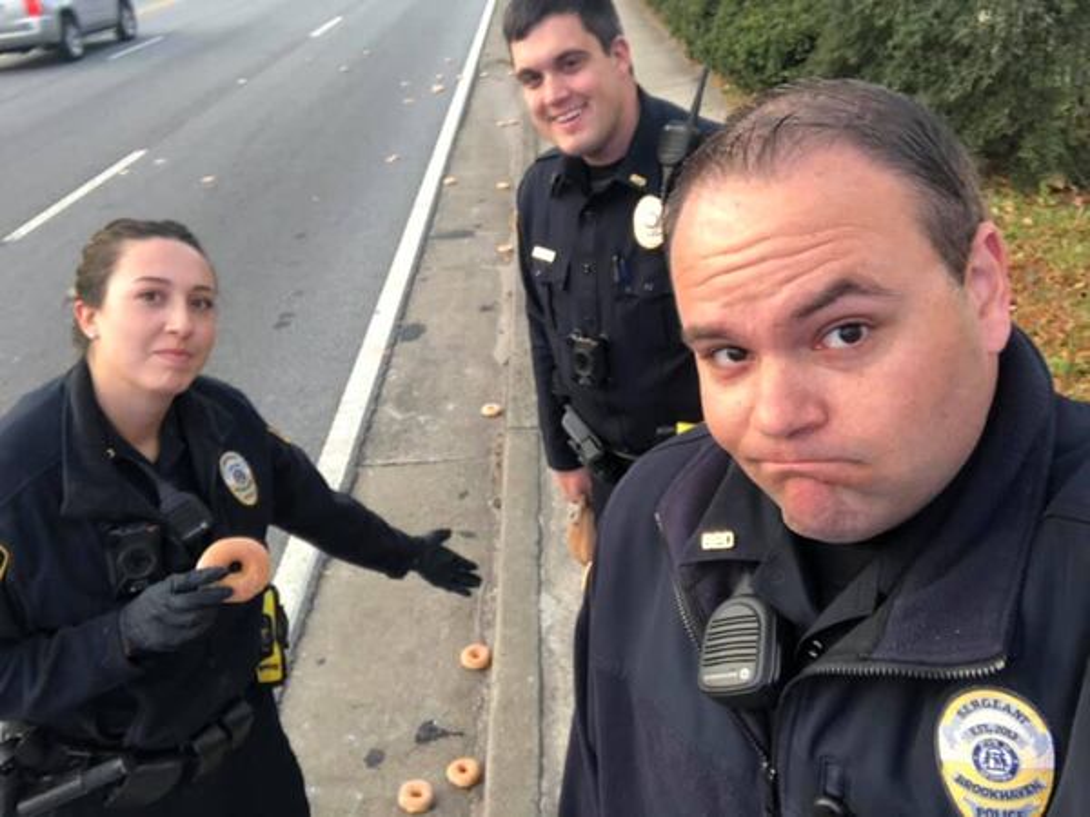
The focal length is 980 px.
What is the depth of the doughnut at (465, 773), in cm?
306.2
